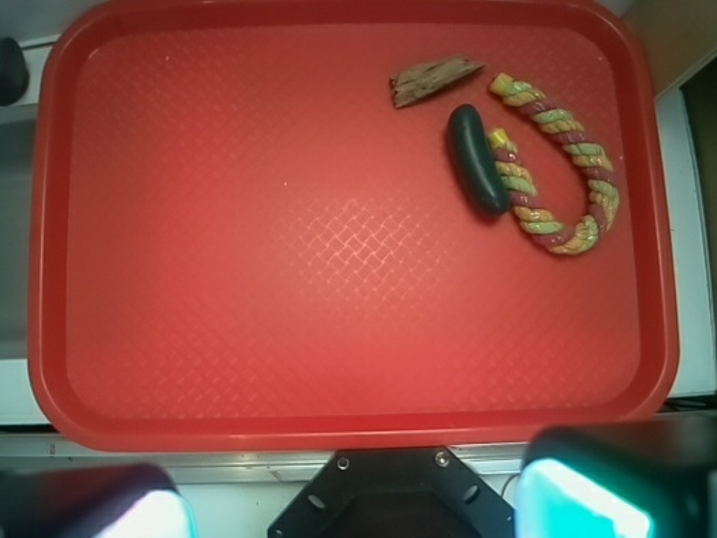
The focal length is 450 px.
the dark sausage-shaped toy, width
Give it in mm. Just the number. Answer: 23
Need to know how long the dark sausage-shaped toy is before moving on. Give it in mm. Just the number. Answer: 72
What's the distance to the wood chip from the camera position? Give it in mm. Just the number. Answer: 288
